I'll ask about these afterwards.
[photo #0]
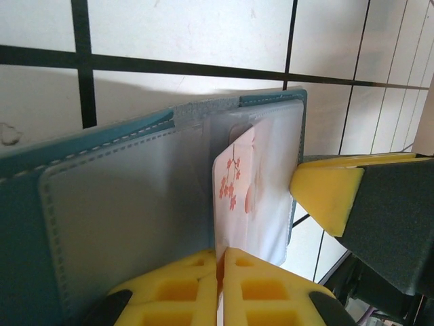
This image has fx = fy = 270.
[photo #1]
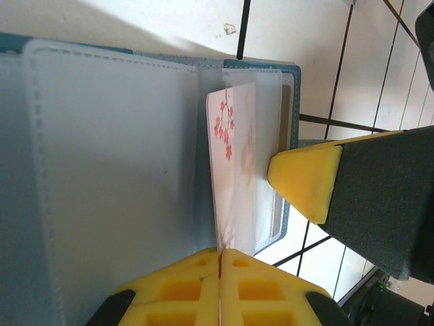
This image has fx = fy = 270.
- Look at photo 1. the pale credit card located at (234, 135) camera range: 10.5 centimetres
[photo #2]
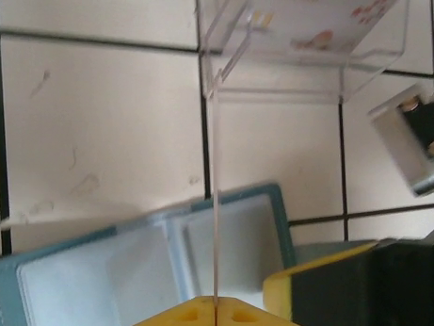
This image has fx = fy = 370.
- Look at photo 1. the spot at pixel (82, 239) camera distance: 8.0 centimetres
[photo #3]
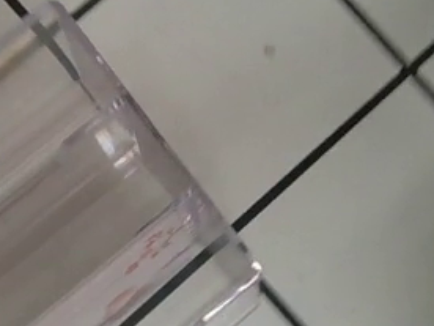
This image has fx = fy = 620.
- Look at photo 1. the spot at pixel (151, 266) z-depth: 10.1 centimetres
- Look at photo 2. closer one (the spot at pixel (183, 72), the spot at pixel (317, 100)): the spot at pixel (183, 72)
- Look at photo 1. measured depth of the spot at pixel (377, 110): 25.6 centimetres
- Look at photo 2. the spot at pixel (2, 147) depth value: 16.3 centimetres
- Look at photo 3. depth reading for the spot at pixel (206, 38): 24.3 centimetres
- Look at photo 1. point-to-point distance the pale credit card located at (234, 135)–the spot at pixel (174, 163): 2.6 centimetres
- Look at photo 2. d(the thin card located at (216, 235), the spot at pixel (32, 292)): 9.5 centimetres
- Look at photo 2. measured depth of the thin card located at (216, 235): 20.5 centimetres
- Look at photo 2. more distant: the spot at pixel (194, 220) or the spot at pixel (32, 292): the spot at pixel (194, 220)
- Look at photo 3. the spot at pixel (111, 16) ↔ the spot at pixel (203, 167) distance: 6.8 centimetres
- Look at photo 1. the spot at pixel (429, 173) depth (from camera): 9.4 centimetres
